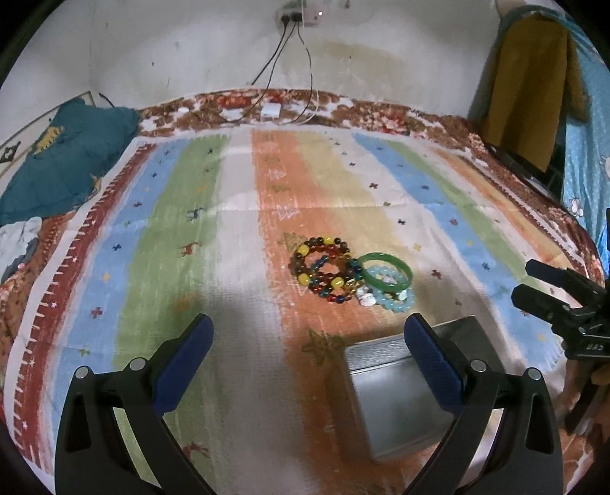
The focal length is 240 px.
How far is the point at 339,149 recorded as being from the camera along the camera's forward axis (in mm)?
578

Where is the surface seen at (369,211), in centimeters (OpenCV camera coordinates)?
(10.4, -6.9, 38.9)

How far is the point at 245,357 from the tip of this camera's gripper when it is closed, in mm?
107

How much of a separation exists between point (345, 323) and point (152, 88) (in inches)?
45.21

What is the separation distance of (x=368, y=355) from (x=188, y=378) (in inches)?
5.73

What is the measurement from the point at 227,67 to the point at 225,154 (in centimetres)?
59.5

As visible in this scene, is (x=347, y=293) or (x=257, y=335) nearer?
(x=257, y=335)

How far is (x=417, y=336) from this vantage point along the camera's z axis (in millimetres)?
93

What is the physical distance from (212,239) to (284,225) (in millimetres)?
105

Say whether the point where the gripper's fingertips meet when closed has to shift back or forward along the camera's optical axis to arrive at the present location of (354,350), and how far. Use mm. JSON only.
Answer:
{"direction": "forward", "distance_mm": 26}

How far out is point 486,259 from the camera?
0.342 meters

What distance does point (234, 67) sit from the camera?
0.711 m

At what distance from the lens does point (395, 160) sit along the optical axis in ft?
1.910

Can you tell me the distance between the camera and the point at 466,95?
2.970 ft

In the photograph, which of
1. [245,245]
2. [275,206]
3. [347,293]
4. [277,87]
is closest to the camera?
[347,293]

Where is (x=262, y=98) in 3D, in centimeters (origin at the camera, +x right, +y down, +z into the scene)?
(-18.9, -63.0, 79.7)

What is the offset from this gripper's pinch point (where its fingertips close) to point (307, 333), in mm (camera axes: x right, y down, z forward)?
(-1, 46, 92)

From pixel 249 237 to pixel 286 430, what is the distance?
0.785 feet

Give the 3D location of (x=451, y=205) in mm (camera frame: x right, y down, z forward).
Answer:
(323, -106, 454)

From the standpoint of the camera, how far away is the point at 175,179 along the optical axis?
403 millimetres

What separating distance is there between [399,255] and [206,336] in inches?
11.34

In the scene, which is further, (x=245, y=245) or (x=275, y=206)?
(x=275, y=206)

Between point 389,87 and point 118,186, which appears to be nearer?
point 118,186

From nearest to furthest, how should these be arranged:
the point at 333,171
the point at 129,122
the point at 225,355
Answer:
1. the point at 225,355
2. the point at 333,171
3. the point at 129,122

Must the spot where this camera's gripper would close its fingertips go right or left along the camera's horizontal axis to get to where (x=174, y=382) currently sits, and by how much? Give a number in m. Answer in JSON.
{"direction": "left", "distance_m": 0.048}

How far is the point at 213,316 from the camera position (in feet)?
0.722

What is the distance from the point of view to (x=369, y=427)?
15.8cm
